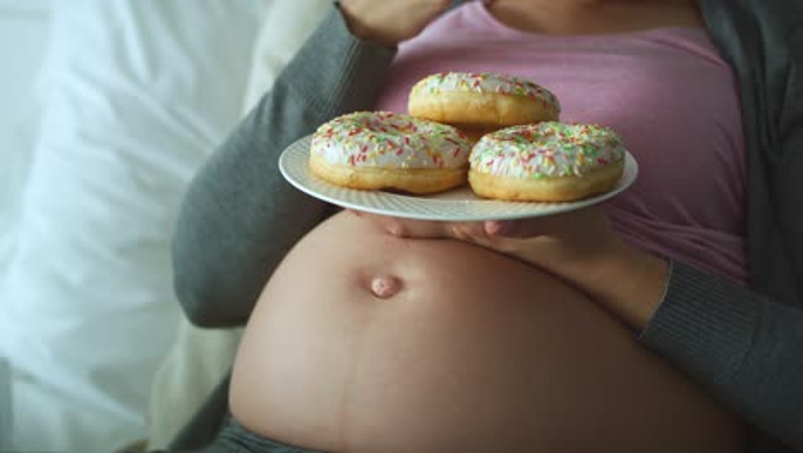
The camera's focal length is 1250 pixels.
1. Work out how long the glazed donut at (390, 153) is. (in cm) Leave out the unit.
9.3
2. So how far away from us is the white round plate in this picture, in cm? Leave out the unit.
70.3
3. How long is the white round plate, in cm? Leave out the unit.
19.4
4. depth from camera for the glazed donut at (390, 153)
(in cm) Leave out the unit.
74.0
